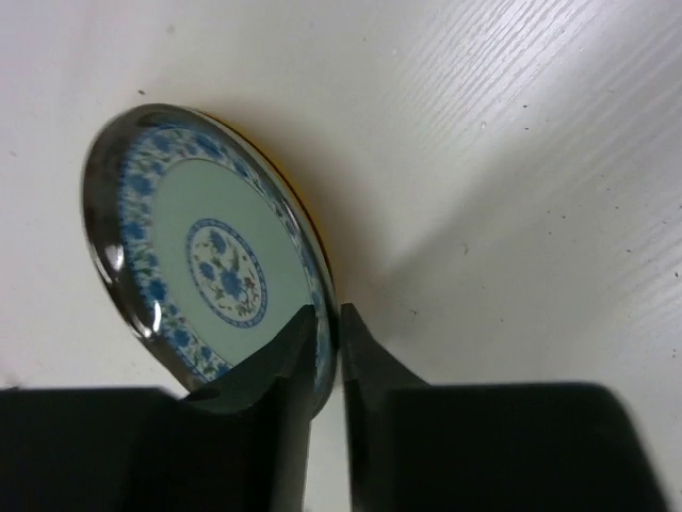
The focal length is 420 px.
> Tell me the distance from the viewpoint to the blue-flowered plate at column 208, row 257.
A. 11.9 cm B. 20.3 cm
B
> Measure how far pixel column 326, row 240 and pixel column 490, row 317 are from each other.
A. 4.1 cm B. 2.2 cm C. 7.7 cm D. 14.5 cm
C
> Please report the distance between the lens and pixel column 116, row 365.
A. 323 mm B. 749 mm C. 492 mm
A
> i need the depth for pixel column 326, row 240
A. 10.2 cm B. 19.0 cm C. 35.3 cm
B
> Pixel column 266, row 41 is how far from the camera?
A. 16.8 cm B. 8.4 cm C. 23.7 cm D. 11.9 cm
A
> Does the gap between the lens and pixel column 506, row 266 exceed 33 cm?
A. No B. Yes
A
